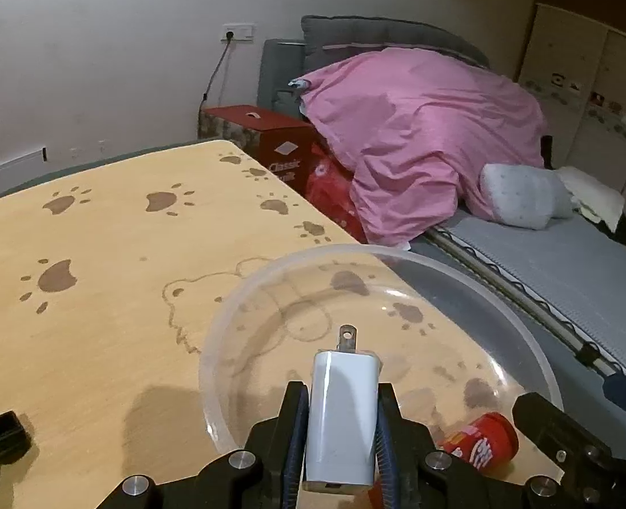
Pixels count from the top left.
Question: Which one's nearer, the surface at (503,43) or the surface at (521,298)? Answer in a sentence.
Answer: Between the surface at (521,298) and the surface at (503,43), the nearer to the camera turns out to be the surface at (521,298).

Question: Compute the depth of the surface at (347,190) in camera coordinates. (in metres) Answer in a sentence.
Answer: The surface at (347,190) appears at a camera distance of 1.39 m.

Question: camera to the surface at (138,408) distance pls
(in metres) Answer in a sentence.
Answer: Looking through the camera, the surface at (138,408) is about 0.17 m away.

